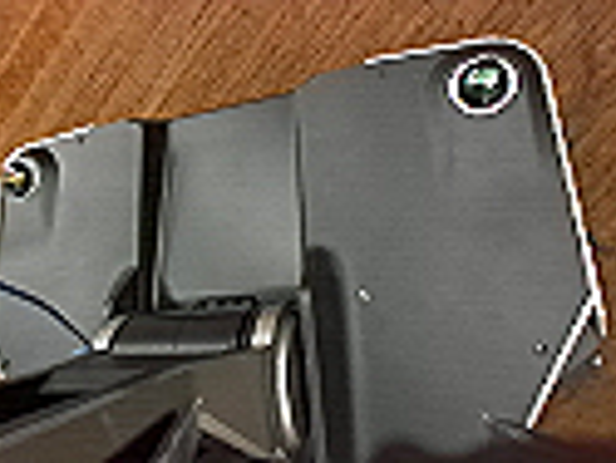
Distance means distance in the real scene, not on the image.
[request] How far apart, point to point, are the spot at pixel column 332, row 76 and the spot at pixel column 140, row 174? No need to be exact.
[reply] 25 centimeters
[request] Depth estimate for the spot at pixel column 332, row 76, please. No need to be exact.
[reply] 45 centimeters
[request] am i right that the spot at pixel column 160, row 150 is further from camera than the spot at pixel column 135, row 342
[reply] Yes
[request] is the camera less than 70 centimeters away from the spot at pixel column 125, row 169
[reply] Yes
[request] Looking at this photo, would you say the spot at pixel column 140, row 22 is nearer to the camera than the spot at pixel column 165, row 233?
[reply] No
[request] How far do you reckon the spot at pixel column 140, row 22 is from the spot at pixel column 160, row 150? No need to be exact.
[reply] 43 centimeters
